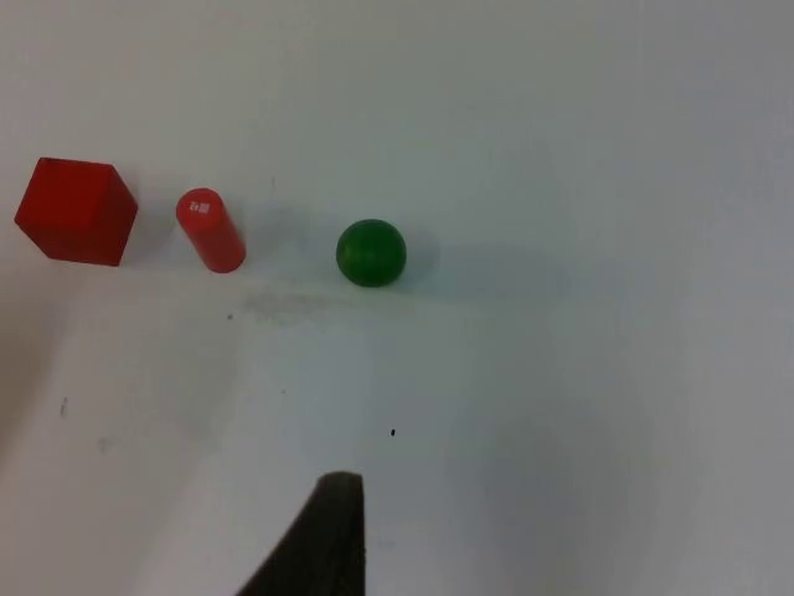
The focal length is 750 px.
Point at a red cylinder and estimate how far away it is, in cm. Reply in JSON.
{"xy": [202, 216], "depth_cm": 45.1}
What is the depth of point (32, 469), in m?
0.453
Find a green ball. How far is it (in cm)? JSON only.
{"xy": [370, 248], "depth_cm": 46.2}
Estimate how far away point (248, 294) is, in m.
0.495
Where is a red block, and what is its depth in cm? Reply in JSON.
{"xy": [78, 210], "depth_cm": 46.7}
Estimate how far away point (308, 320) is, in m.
0.485
